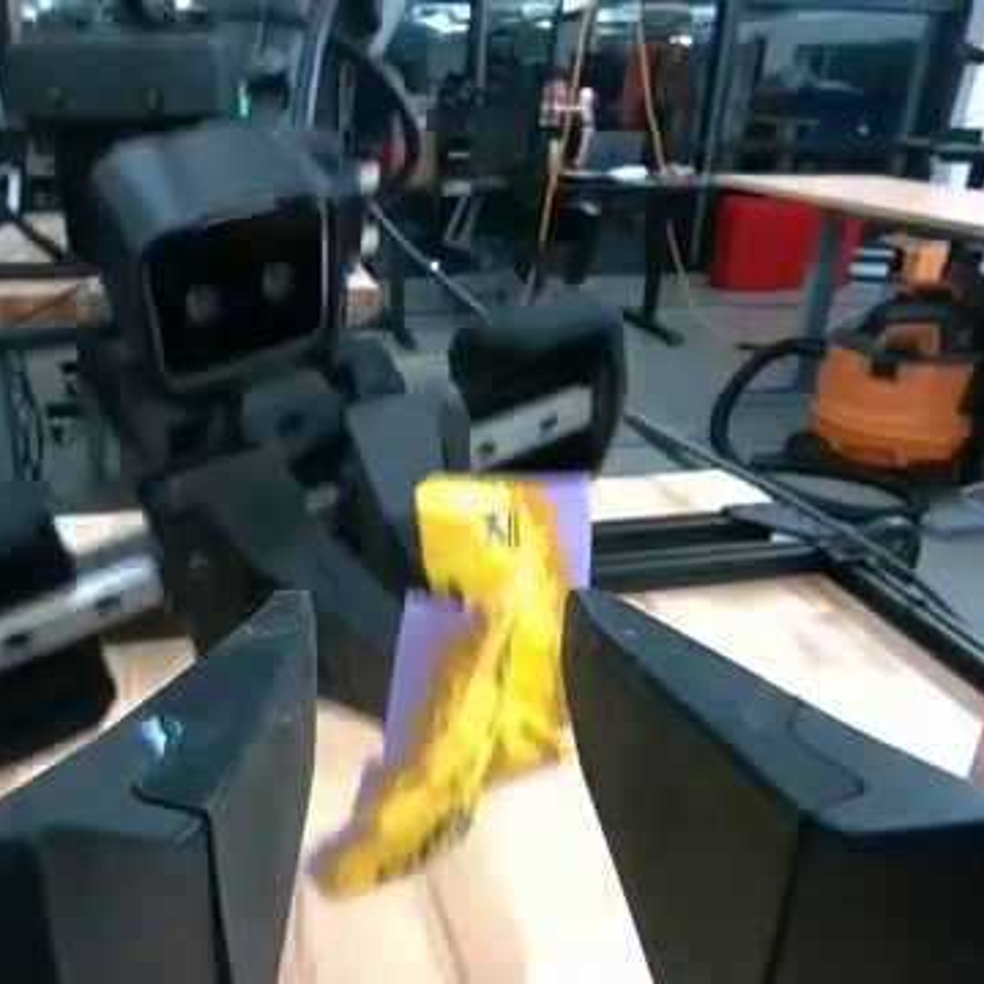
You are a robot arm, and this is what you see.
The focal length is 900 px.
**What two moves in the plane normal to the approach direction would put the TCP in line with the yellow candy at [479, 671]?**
Right: 0.5cm; down: 1.7cm

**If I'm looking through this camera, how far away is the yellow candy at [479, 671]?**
13.3cm

